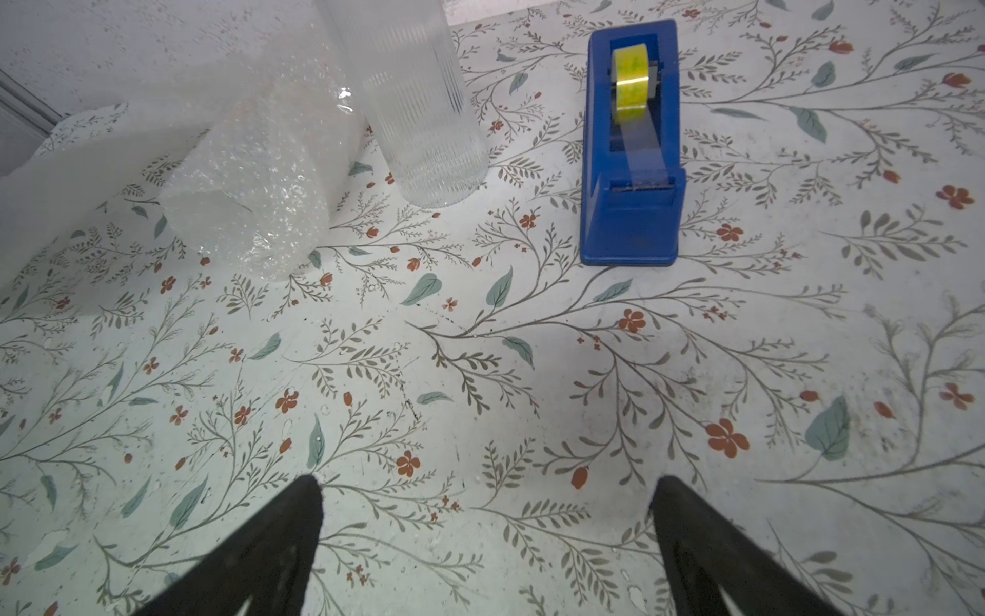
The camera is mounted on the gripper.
Does the blue tape dispenser at (634,178) sit on the left-hand side of the gripper in this picture? (yes/no)
no
I'm the arm. In my wrist camera, how far is the blue tape dispenser at (634,178) above or below where I'm pointing, in cm?
6.1 centimeters up
distance from camera to the blue tape dispenser at (634,178), in cm?
approximately 18.6 centimeters
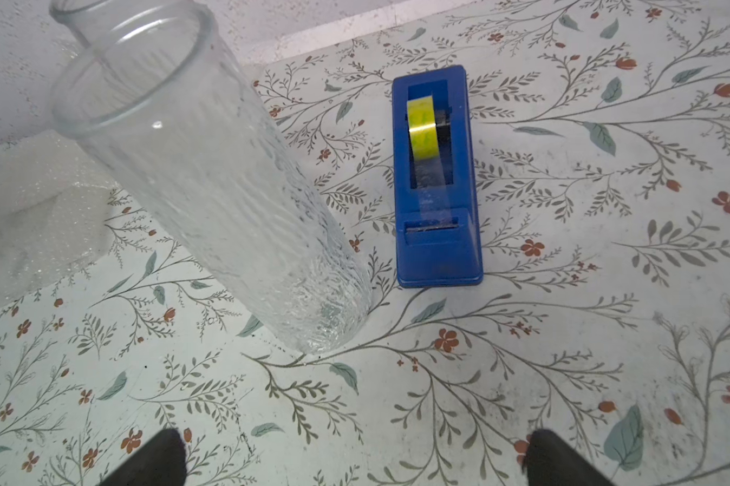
Does the floral table cover at (666,325) sit on the left-hand side of the gripper in this picture? (yes/no)
no
I'm the arm. In my wrist camera, how far is the yellow tape roll at (421,106) above or below where I'm pointing, in cm?
5.6 centimeters up
distance from camera to the floral table cover at (666,325), in cm?
approximately 21.9 centimeters
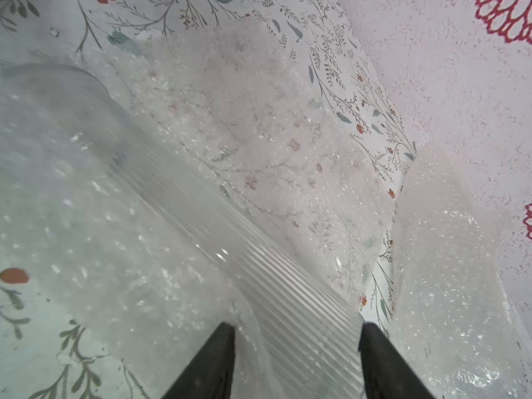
Does the bubble wrap sheet at (454,335) sit on the left-hand side of the gripper in this picture? (yes/no)
no
distance from camera to the bubble wrap sheet at (454,335), in cm?
approximately 23.6 centimeters
